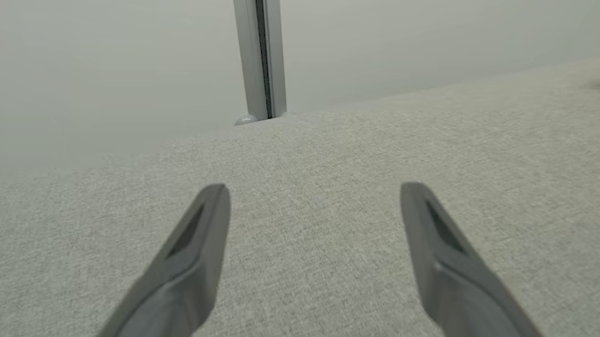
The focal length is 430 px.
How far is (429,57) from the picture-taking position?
2.403 ft

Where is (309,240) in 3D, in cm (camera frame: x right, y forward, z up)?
(0.5, 20.8, -3.5)

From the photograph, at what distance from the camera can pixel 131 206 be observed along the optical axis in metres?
0.250

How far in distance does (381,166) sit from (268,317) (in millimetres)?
128

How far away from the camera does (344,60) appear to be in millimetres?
688

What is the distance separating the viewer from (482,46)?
0.756 metres

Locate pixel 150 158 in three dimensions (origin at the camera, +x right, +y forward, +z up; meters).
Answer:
(-0.105, 0.308, 0.007)

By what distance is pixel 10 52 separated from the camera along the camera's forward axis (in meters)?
0.547

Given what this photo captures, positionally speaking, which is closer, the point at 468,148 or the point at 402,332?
the point at 402,332

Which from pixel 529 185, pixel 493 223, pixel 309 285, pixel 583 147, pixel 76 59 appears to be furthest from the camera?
pixel 76 59

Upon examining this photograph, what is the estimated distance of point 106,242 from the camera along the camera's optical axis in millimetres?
221

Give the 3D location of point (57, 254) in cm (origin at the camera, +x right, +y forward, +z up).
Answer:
(-12.0, 21.8, -4.2)

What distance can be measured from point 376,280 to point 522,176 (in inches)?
4.79

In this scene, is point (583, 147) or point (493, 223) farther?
point (583, 147)

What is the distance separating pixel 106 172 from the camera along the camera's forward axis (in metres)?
0.297

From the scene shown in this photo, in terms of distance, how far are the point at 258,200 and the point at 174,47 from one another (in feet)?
1.442

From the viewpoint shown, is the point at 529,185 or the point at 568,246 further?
the point at 529,185

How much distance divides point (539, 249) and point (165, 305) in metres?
0.176

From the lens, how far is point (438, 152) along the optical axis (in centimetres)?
27.6

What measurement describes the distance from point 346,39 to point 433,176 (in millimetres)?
470

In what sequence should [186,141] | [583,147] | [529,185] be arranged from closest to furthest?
[529,185], [583,147], [186,141]

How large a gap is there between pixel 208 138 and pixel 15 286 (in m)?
0.163

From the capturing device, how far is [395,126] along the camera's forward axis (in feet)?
1.062
